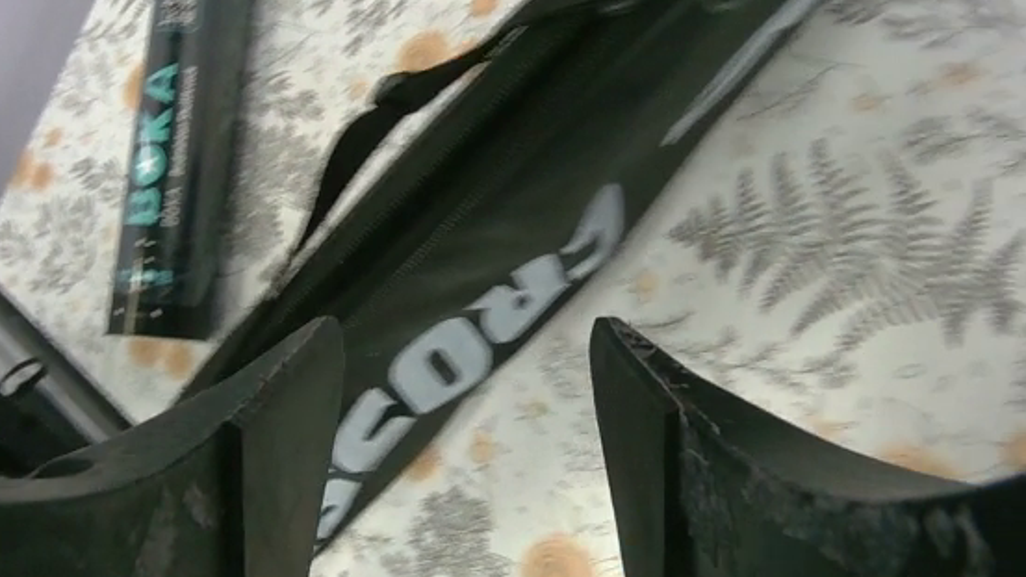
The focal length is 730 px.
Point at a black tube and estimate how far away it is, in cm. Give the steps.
Location: (179, 167)
Opposite edges: (145, 72), (241, 84)
Span in pixels = sqrt((241 - 145)**2 + (84 - 72)**2) = 97 px
Actual span ~ 6.6 cm
Distance = focal length * actual span / span in pixels = 730 * 6.6 / 97 = 49.7 cm
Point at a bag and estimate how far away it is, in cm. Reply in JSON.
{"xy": [522, 188], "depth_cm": 24.0}
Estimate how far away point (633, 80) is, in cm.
22.7
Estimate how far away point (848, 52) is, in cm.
36.5
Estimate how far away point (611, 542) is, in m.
0.38
